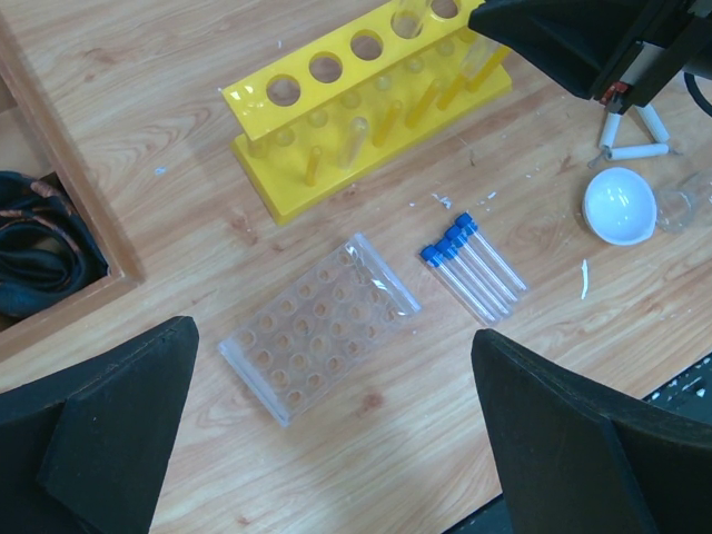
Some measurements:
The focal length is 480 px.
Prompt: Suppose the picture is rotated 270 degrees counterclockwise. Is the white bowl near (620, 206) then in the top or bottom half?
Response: Bottom.

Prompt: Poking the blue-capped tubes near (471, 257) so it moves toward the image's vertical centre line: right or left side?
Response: Right.

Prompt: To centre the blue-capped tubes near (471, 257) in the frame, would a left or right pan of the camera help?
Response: Right.

